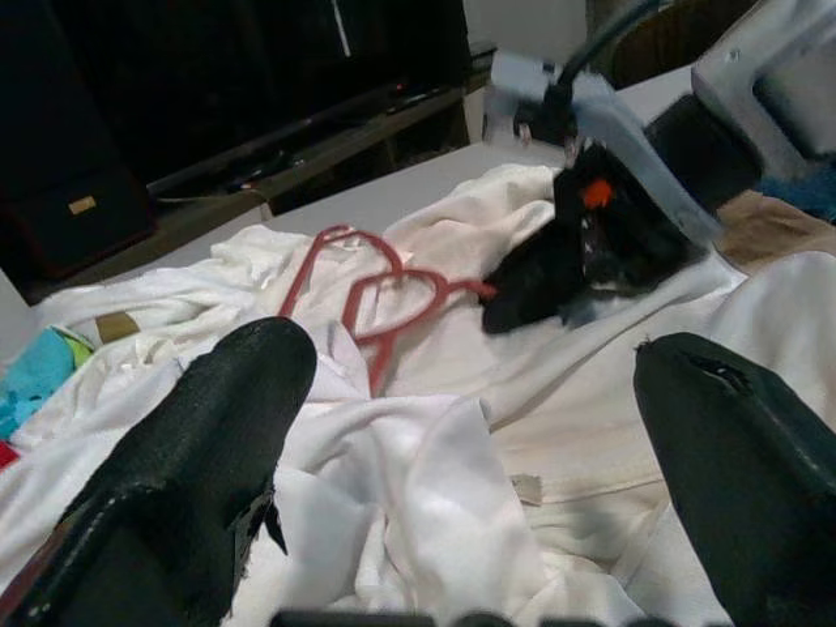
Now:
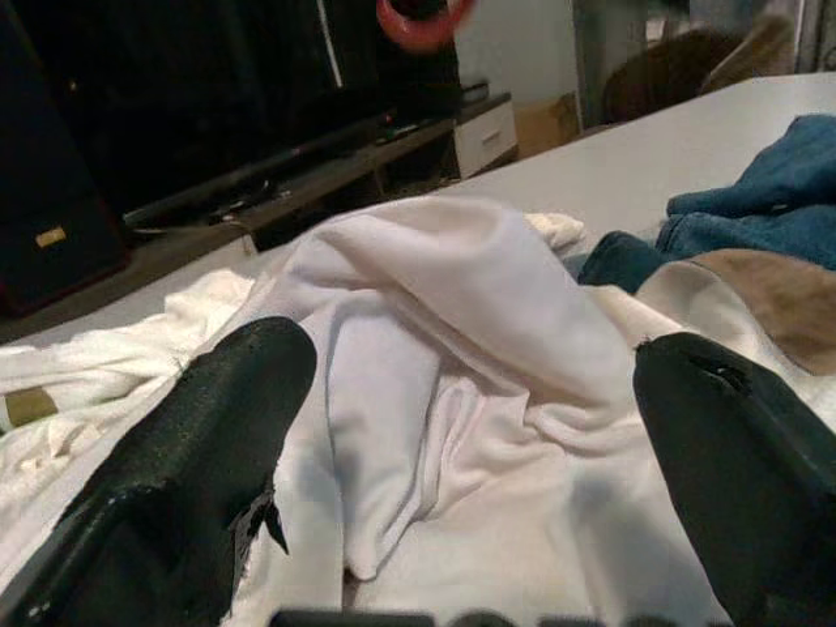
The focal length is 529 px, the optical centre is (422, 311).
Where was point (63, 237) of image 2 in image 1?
[94, 204]
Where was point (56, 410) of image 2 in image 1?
[139, 329]
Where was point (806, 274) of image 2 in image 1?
[751, 196]
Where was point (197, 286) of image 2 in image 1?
[236, 238]
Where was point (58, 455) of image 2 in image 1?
[145, 362]
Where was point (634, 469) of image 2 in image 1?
[606, 335]
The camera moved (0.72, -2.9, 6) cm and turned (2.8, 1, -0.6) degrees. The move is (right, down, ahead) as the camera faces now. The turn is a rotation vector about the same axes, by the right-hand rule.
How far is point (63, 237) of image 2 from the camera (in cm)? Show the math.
In image 1: (94, 204)
Lens distortion: small
Without the rotation = (94, 204) rotated by (-2.8, -1, 0.6) degrees = (85, 226)
Disparity in x = 85 − 63 = 22 px
Pixels from centre = 85 − 422 = -337 px
Depth = (focal length × move right − pixels from centre × move ahead) / disparity = (529 × 0.72 − (-337) × 6) / 22 = (380.88 − (-2022)) / 22 = 2402.88 / 22 = 109.2 cm
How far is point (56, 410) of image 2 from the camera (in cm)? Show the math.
In image 1: (139, 329)
Lens distortion: small
Without the rotation = (139, 329) rotated by (-2.8, -1, 0.6) degrees = (126, 352)
Disparity in x = 126 − 56 = 70 px
Pixels from centre = 126 − 422 = -296 px
Depth = (focal length × move right − pixels from centre × move ahead) / disparity = (529 × 0.72 − (-296) × 6) / 70 = (380.88 − (-1776)) / 70 = 2156.88 / 70 = 30.8 cm
